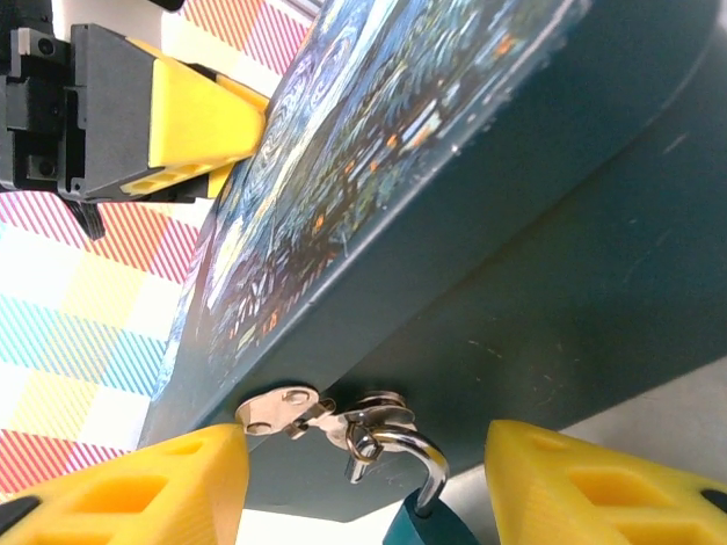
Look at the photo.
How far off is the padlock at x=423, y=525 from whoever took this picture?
Roughly 4 inches from the viewpoint.
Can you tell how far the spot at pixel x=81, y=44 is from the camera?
I'd estimate 6 inches.
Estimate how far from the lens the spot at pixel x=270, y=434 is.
Around 4 inches.
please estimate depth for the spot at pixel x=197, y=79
It's roughly 6 inches from the lens.
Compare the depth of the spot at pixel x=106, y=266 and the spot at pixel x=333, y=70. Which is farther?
That would be the spot at pixel x=106, y=266.
